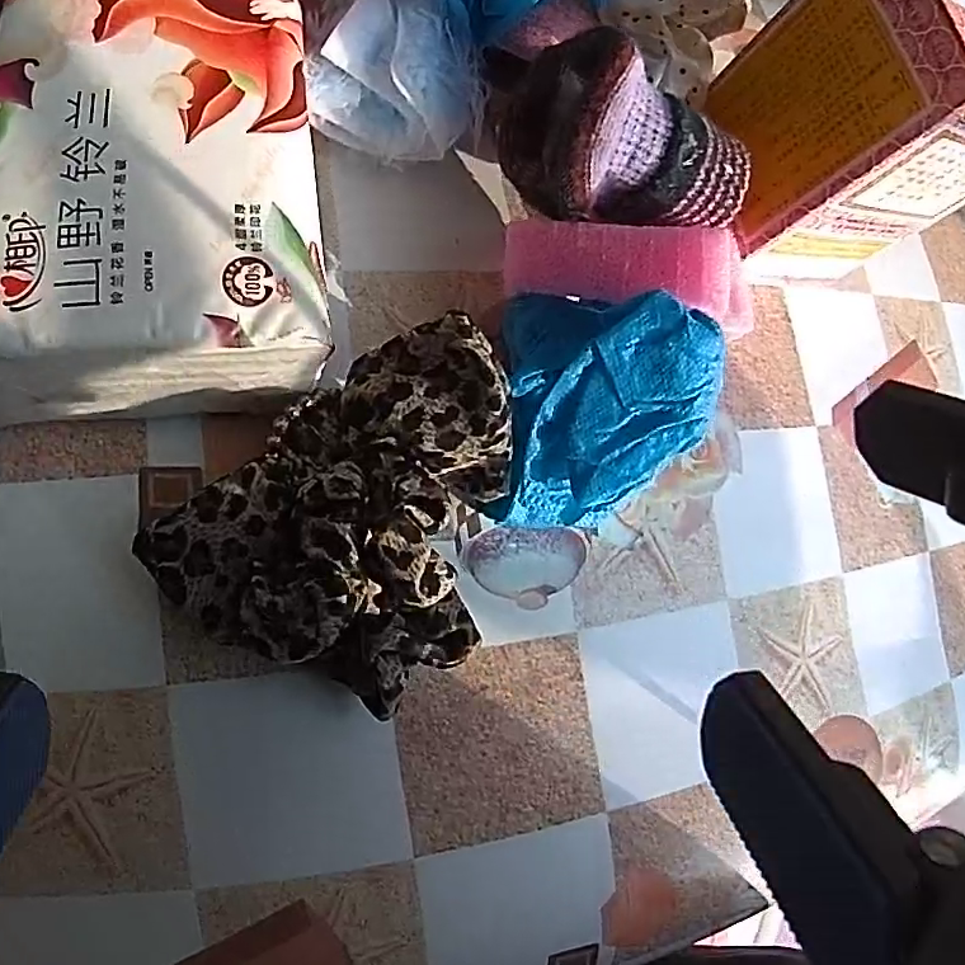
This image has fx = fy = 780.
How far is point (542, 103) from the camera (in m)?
0.24
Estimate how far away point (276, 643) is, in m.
0.22
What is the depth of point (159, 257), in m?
0.19
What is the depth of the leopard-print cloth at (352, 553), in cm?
23.1
